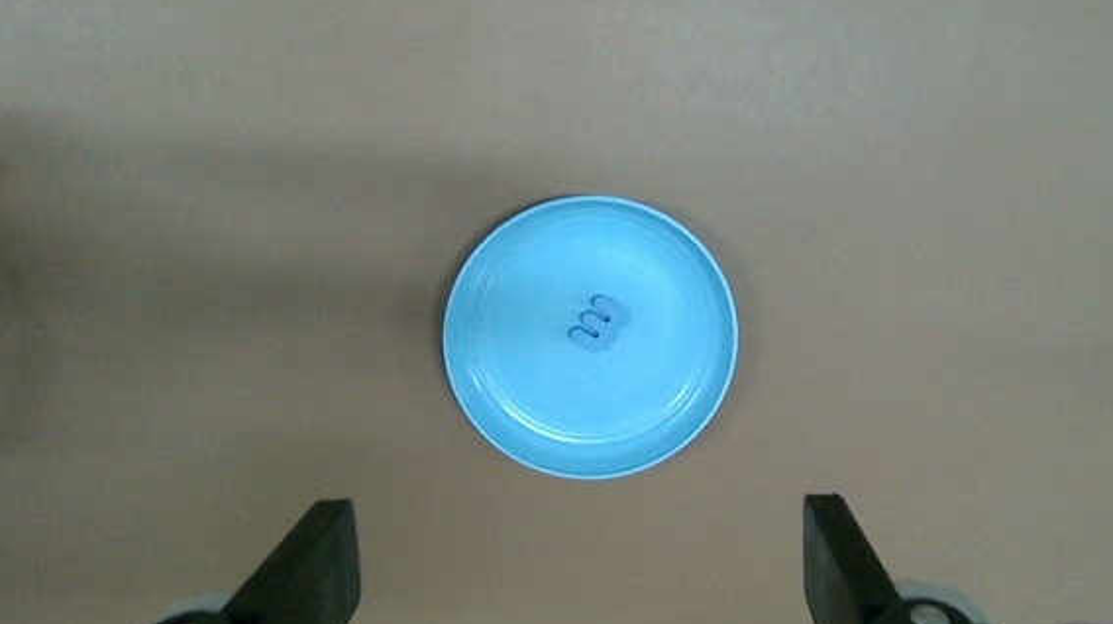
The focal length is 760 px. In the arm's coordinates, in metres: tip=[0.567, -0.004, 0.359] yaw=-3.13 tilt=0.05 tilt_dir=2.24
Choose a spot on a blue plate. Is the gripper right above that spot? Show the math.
Blue plate: pixel (591, 316)
Where the gripper would land: (594, 237)
Gap right in the image ≈ -0.004 m
Gap up in the image ≈ -0.055 m
Image right, in the arm's axes = (cos(yaw), sin(yaw)) = (cos(-3.13), sin(-3.13)) = (-1.000, -0.012)
Image up, in the arm's axes = (-sin(yaw), cos(yaw)) = (0.012, -1.000)
Move = gap right × image right + gap up × image up = -0.004 × (-1.000, -0.012) + (-0.055) × (0.012, -1.000) = (0.003, 0.055) m
Goal = tip + move = (0.567, -0.004) + (0.003, 0.055) = (0.570, 0.051) m
Distance to move = √(0.003² + 0.055²) = 0.055 m
Lined up (within 0.02 m)? 0.055 ≥ 0.02, so no
